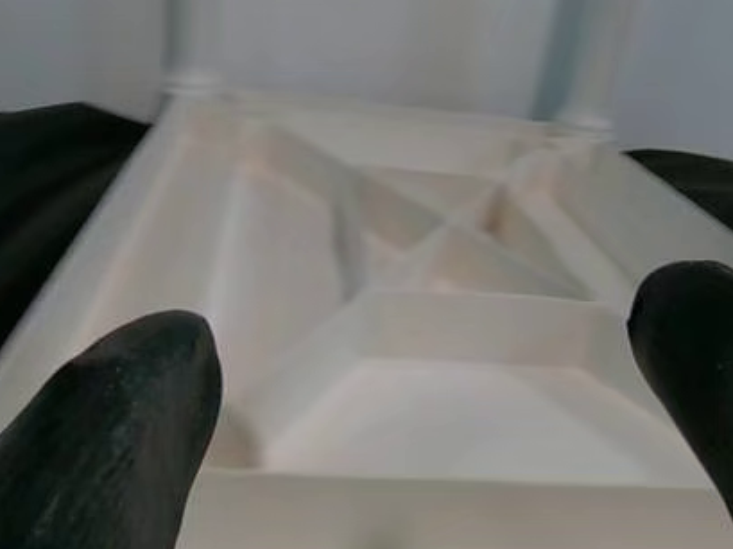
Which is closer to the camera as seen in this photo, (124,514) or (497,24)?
(124,514)

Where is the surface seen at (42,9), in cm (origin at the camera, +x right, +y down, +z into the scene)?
(-24.4, -19.9, 53.8)

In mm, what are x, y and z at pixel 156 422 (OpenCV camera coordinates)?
(-22, 15, 77)

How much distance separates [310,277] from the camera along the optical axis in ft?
1.281

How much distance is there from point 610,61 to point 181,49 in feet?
1.111

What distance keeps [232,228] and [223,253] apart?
0.032 m

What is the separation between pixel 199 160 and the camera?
1.618ft

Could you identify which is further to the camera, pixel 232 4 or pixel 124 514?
pixel 232 4

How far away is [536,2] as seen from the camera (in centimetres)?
61.1

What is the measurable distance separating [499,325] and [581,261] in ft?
0.386

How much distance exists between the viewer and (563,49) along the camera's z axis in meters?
0.634

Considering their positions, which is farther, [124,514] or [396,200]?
[396,200]

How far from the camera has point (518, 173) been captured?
1.776 feet

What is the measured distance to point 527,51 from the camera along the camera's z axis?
0.629 metres

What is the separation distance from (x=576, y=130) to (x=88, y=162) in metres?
0.380

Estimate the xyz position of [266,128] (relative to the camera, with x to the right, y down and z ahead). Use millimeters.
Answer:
(-72, -105, 522)

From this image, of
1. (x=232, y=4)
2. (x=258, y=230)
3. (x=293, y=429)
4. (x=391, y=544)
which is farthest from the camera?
(x=232, y=4)

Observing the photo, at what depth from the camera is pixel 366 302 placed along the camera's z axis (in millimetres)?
309

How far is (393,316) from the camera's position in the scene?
314mm

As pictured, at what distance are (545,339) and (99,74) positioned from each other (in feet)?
1.367

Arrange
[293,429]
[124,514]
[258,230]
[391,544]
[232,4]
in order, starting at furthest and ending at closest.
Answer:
1. [232,4]
2. [258,230]
3. [293,429]
4. [391,544]
5. [124,514]

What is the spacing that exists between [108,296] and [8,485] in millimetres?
262

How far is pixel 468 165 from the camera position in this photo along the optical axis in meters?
0.559
